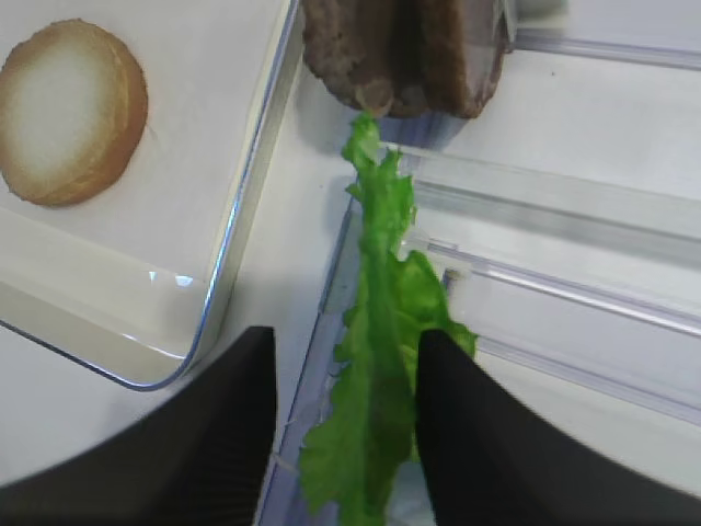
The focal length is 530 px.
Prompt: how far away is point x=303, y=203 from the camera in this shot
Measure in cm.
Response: Its depth is about 23.8 centimeters.

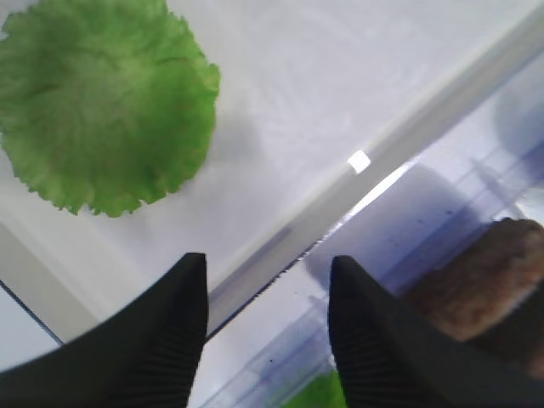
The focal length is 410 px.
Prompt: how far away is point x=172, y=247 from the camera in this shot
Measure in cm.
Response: Its depth is about 24.1 centimeters.

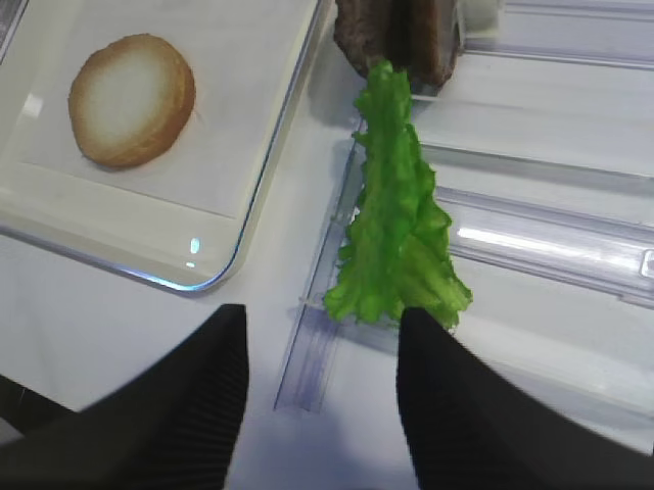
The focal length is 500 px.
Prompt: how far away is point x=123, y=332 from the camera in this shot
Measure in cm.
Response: Its depth is about 32.2 centimeters.

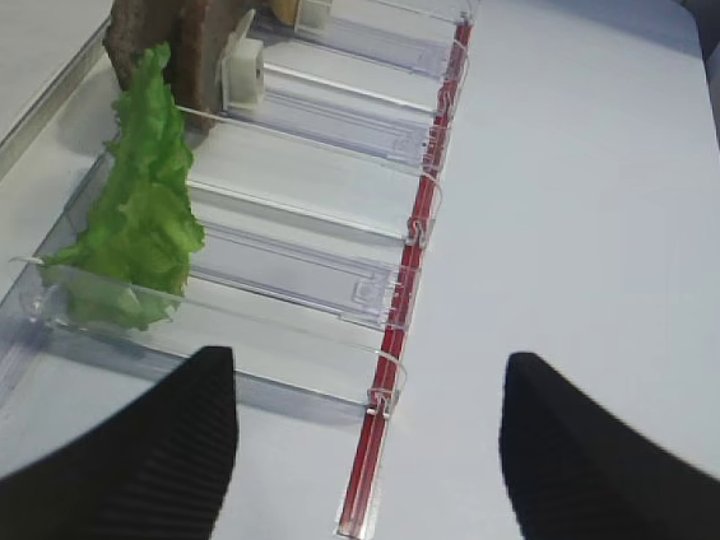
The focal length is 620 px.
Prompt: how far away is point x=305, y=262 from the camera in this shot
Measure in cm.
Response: Its depth is about 34.2 centimeters.

